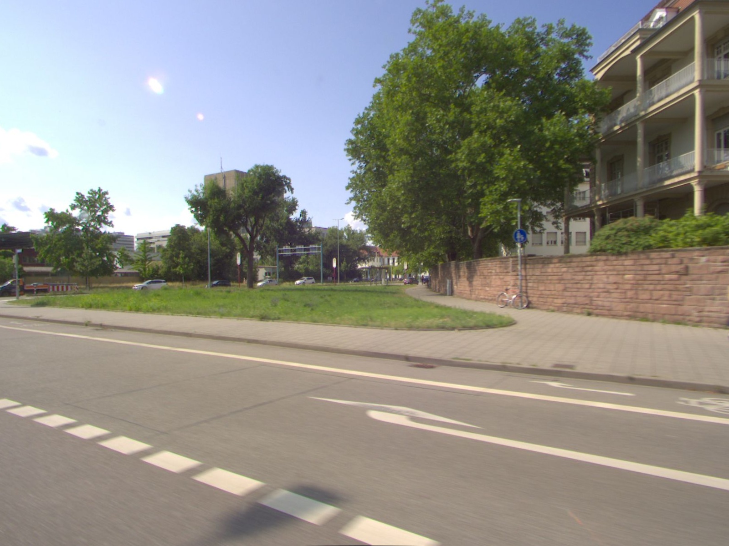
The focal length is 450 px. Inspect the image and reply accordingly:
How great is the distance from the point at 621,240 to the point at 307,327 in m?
10.9

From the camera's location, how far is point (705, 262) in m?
13.0

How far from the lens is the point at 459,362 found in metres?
8.66

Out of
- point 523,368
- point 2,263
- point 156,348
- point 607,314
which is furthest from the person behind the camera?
point 2,263

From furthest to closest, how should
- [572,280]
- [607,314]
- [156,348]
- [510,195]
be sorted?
1. [510,195]
2. [572,280]
3. [607,314]
4. [156,348]

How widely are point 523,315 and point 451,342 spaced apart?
25.6 ft

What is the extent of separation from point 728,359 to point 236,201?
117ft

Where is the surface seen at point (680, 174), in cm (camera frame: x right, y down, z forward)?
(1650, -498, 2363)

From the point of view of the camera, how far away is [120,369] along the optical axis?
8.02m

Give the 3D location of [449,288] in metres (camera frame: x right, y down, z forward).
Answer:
(6.00, 1.07, 31.60)

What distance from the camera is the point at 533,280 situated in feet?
63.3

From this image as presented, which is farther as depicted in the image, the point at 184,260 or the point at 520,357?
the point at 184,260

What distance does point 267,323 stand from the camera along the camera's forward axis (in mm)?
14875

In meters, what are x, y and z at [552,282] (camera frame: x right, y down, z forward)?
(7.60, 0.36, 18.16)

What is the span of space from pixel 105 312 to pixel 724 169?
105 ft

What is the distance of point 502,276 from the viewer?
21903 millimetres

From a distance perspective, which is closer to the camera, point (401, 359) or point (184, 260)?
point (401, 359)

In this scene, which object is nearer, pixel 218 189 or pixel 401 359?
pixel 401 359

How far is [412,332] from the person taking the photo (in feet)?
40.6

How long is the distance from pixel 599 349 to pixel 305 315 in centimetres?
1013

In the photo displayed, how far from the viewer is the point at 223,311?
17.5 metres

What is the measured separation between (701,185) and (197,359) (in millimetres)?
24652

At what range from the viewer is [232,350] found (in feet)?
34.6
